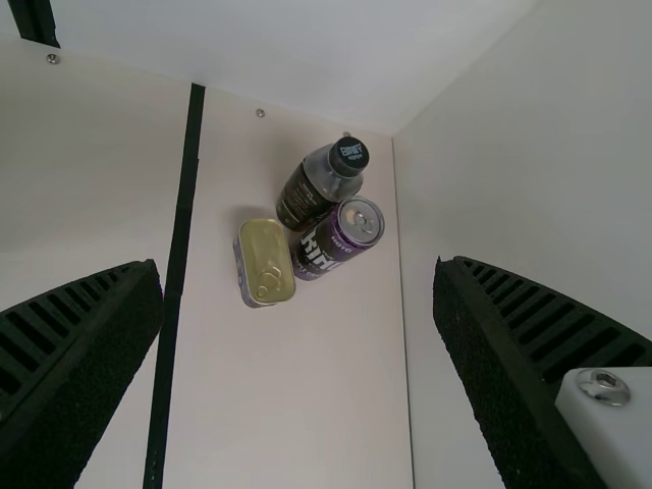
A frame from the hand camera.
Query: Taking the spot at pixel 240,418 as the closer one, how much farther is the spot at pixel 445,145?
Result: Something like 10.0 centimetres.
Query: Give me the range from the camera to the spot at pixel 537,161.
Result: About 40.2 centimetres from the camera.
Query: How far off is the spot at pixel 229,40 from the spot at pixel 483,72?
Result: Approximately 31.4 centimetres.
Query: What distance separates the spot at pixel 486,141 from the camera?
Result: Looks like 47.1 centimetres.
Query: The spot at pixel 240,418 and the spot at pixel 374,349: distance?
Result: It's about 19.3 centimetres.
